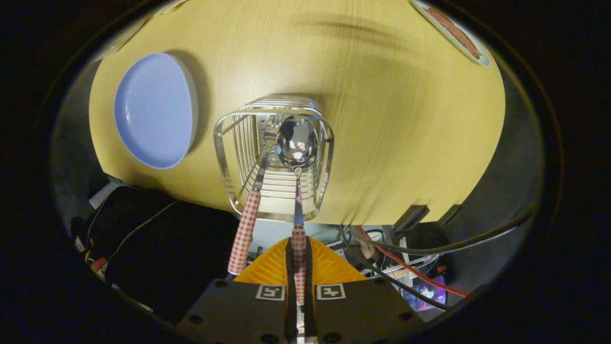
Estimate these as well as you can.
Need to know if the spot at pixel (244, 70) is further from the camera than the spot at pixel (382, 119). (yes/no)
No.
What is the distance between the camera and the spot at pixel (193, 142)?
20.5 centimeters.
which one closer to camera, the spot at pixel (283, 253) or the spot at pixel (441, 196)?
The spot at pixel (283, 253).
